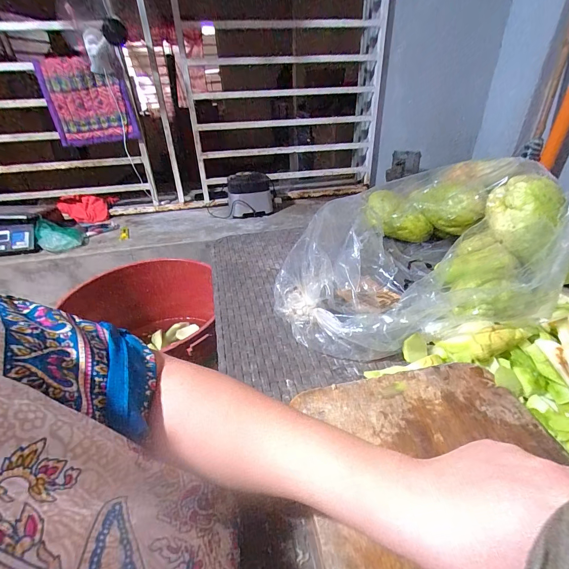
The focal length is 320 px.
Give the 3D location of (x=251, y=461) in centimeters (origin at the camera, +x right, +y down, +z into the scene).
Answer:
(-2.3, 12.4, 22.5)

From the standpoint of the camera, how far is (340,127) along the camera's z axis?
171.9 centimetres

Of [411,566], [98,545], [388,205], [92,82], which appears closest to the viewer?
[98,545]

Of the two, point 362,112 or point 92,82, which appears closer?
point 92,82

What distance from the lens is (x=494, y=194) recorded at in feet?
1.630

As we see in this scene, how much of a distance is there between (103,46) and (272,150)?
768mm

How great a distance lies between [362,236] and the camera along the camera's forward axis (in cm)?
56.8

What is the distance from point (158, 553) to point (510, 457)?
0.204 m

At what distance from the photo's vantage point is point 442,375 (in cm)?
36.3

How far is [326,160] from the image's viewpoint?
179.3 centimetres

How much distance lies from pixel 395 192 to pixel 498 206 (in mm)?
232

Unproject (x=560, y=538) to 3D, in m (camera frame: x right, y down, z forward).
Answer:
(0.126, 0.116, 0.147)

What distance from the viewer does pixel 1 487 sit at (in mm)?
147

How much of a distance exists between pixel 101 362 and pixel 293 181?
1.720 metres

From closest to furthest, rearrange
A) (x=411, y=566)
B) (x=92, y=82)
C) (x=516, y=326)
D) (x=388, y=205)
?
(x=411, y=566) → (x=516, y=326) → (x=388, y=205) → (x=92, y=82)

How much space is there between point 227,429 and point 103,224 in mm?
1504

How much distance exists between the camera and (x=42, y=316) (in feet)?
0.781

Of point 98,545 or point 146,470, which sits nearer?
point 98,545

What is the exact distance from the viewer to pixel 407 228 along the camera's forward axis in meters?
0.638

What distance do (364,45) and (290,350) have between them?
1.594 meters

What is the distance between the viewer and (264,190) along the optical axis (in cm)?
156.4

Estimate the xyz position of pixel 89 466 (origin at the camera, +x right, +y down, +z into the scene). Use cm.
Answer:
(-11.1, 10.3, 18.3)

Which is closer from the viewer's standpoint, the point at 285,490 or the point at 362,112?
the point at 285,490
